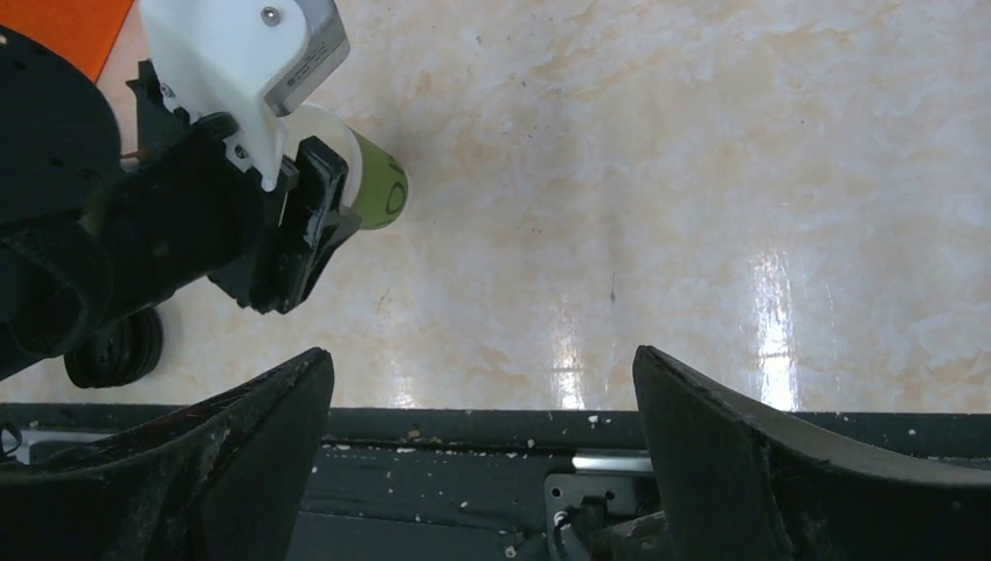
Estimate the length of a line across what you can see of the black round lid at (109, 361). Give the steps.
Real span: about 10.0 cm
Endpoints: (74, 383), (163, 330)
Span in pixels = sqrt((163 - 74)^2 + (383 - 330)^2) = 104 px
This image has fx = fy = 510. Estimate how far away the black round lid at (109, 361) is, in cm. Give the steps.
Distance = focal length * real span / span in pixels = 510 * 10.0 / 104 = 49.0 cm
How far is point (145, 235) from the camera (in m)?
0.19
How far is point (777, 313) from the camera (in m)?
0.34
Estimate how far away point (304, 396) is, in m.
0.12
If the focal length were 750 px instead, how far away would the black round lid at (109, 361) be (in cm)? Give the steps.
Distance = focal length * real span / span in pixels = 750 * 10.0 / 104 = 72.1 cm
